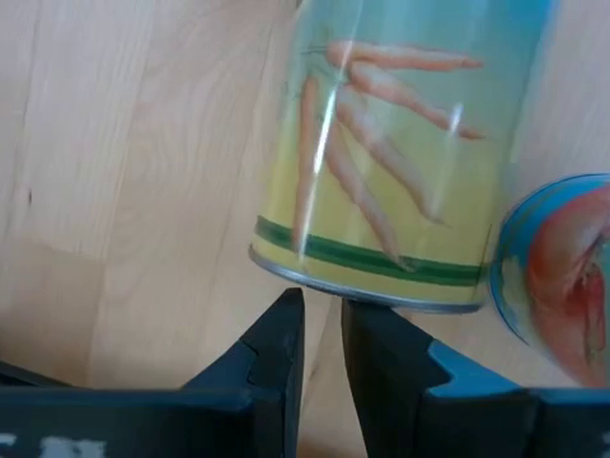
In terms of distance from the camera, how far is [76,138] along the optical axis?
0.536 ft

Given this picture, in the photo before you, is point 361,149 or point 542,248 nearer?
point 361,149

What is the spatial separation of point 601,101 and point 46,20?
0.689ft

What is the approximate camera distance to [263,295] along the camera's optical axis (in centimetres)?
16.2

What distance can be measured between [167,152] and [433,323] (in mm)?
122

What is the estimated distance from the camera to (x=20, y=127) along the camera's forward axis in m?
0.166

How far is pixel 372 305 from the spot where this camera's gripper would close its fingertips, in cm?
2.2

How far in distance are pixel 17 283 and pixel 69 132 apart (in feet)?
0.232

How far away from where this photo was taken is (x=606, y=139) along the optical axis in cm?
14.5

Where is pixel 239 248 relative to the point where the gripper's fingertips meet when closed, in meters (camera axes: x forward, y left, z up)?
(0.051, 0.029, 0.012)

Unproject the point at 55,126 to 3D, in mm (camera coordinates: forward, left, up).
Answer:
(164, 104, 43)

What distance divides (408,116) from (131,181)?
12.0 cm

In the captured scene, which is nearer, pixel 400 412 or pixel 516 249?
pixel 400 412

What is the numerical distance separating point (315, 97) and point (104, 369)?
0.151 metres

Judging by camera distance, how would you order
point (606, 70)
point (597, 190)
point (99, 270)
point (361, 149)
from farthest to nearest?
point (99, 270) → point (606, 70) → point (597, 190) → point (361, 149)

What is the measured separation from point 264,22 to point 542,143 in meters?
0.108

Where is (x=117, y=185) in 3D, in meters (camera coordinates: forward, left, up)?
(0.164, 0.077, 0.018)

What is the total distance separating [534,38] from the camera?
93 millimetres

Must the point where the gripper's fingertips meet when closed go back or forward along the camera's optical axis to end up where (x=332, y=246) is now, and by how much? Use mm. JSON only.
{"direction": "back", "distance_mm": 22}

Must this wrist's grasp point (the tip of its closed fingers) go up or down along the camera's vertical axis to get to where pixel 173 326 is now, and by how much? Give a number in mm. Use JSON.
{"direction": "down", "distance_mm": 20}

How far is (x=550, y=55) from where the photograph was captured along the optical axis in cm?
14.4

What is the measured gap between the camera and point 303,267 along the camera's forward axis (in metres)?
0.089

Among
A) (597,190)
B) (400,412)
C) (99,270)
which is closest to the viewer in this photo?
(400,412)

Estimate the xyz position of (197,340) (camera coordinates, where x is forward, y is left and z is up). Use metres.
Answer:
(0.166, 0.044, -0.046)

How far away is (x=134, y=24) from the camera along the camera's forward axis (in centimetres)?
15.7

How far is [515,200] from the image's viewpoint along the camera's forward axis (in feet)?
0.490
